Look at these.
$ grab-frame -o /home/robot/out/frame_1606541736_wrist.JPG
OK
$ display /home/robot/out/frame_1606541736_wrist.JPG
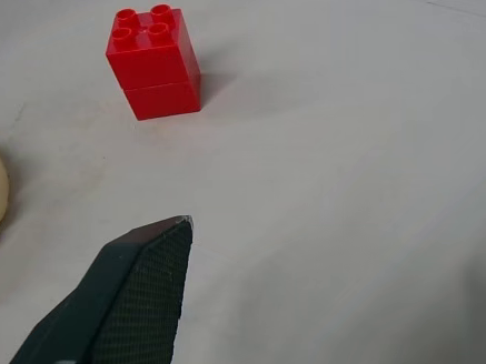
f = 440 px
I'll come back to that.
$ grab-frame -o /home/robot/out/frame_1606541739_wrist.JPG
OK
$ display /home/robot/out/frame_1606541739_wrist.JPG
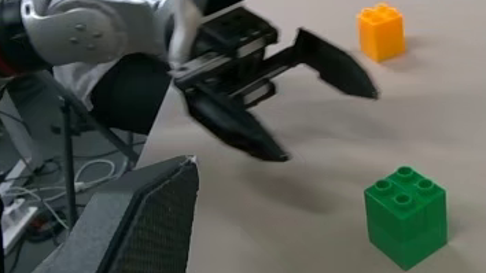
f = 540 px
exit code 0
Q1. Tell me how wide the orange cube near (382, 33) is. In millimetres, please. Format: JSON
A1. {"value_mm": 42}

